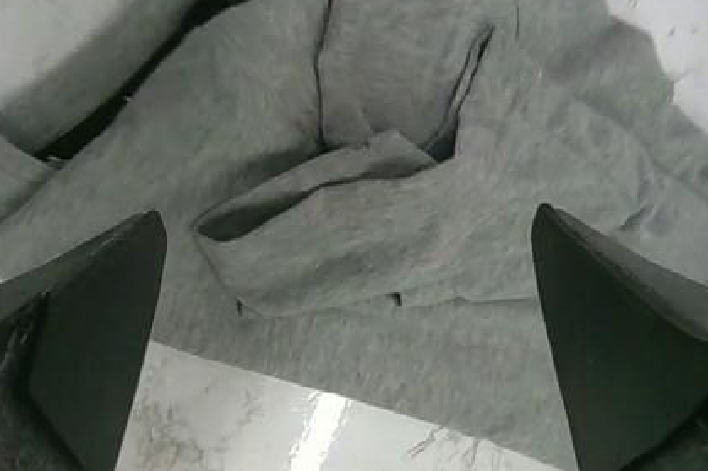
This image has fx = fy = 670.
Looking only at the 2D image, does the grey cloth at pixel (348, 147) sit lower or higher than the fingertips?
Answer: Higher
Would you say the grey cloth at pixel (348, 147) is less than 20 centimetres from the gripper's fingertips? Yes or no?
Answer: Yes
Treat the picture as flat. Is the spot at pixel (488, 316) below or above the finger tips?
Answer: Below
